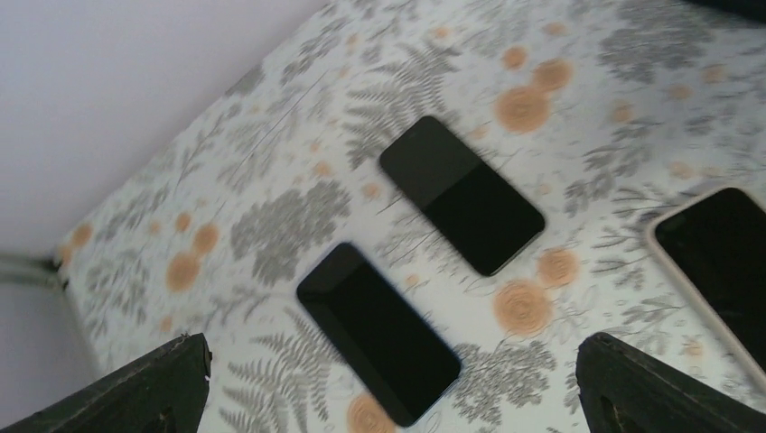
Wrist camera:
- sideways and up-down gripper shift to the dark phone @ (403, 361): 1.1 cm right, 16.0 cm down.
- gap fingertips the beige case @ (700, 306): 26.8 cm.
- remaining TCP advance to the dark phone @ (403, 361): 15.6 cm.
